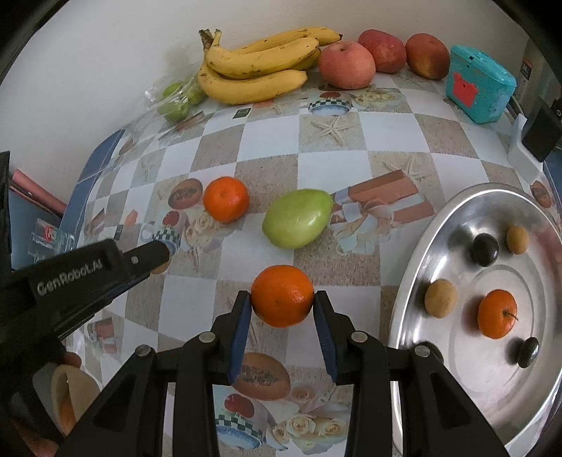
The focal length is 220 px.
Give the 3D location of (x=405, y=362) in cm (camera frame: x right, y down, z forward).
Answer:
(5.0, 4.8, 6.5)

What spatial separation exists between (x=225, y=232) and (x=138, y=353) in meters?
0.142

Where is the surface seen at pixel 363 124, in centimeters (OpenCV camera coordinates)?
(8.7, -12.2, 19.0)

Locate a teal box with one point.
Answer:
(479, 82)

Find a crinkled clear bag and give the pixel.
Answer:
(175, 98)

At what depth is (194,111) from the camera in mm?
300

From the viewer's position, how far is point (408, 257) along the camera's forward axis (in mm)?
142

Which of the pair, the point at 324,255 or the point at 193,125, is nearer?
the point at 324,255

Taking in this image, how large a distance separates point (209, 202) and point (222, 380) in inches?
5.58

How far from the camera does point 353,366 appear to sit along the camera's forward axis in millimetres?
67

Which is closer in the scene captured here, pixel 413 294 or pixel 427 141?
pixel 413 294

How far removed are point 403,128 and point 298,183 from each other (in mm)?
131

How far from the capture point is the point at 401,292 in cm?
10.9

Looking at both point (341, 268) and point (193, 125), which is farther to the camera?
point (193, 125)

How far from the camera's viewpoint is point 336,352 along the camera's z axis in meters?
0.072

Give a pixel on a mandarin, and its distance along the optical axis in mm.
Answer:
[281, 295], 111 mm

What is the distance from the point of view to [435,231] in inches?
4.41

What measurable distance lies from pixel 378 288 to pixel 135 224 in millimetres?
291

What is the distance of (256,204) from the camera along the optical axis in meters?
0.194

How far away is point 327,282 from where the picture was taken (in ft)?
0.509
